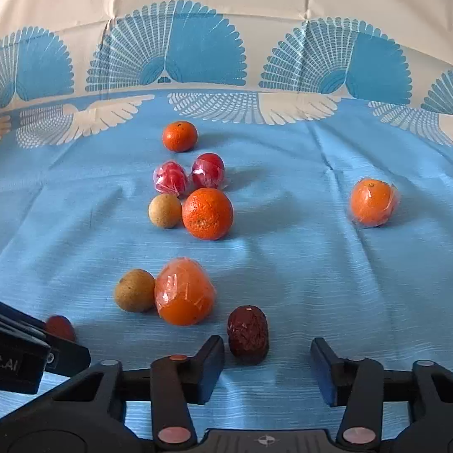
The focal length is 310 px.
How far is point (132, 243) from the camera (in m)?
0.22
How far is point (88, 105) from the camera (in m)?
0.42
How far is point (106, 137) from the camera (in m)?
0.35
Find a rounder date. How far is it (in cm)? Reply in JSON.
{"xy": [248, 325], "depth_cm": 14.8}
